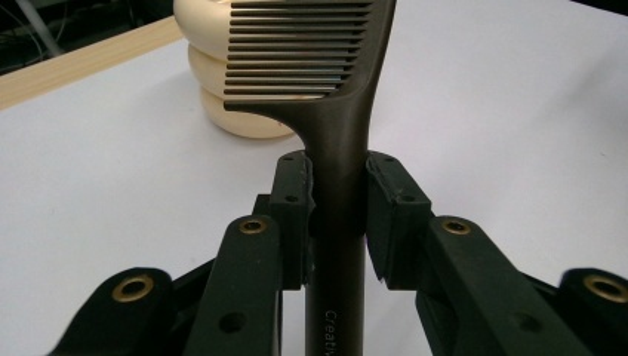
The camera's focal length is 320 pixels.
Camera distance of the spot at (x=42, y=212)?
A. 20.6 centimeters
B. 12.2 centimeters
A. 20.6 centimeters
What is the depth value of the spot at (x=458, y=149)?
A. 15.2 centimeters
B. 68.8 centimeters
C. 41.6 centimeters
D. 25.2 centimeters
D. 25.2 centimeters
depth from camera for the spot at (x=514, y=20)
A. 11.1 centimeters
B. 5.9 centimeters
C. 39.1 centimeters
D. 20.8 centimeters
C. 39.1 centimeters
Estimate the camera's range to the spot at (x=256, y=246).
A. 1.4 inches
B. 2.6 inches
B. 2.6 inches
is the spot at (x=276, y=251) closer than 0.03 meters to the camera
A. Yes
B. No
B. No
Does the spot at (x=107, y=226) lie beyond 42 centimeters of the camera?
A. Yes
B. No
B. No
